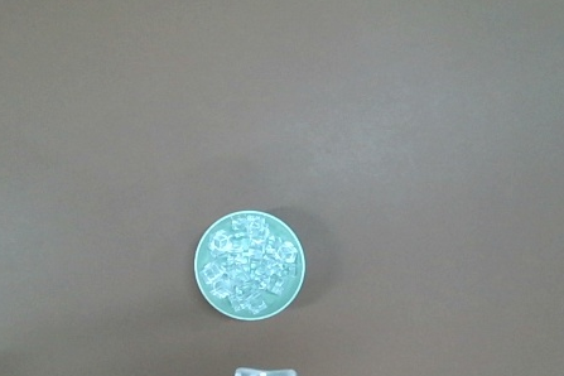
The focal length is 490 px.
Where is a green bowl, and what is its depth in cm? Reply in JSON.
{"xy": [278, 303], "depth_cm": 60.7}
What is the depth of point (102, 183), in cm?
63.6
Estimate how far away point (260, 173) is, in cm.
63.4
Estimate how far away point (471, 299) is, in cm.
64.9
